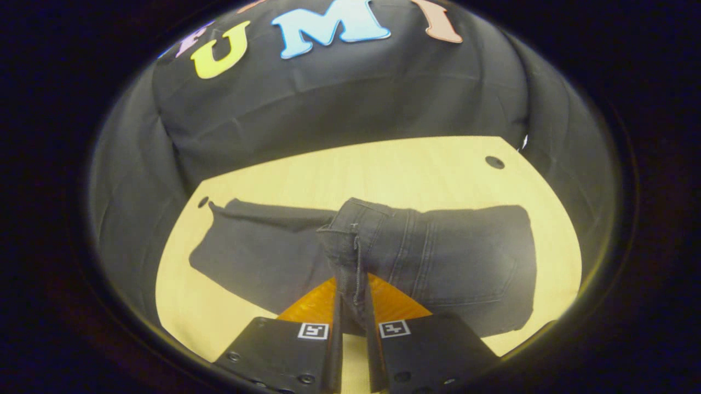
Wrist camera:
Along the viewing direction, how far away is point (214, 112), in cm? approx. 30.7 centimeters
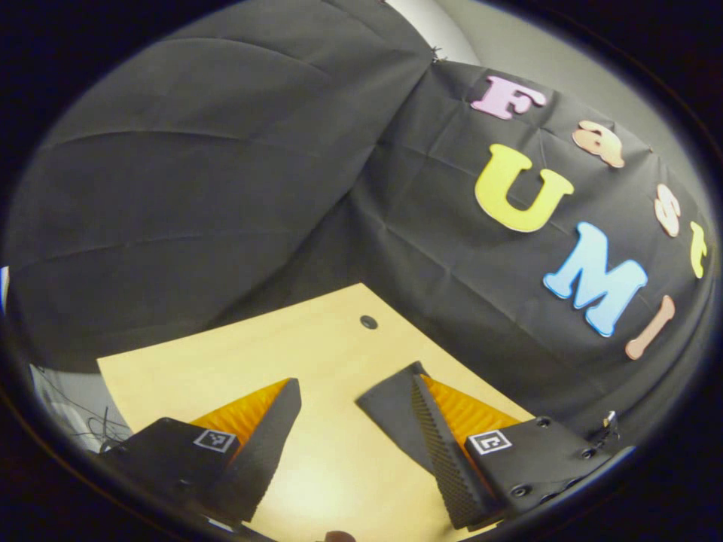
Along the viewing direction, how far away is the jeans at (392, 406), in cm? approx. 44.9 centimeters
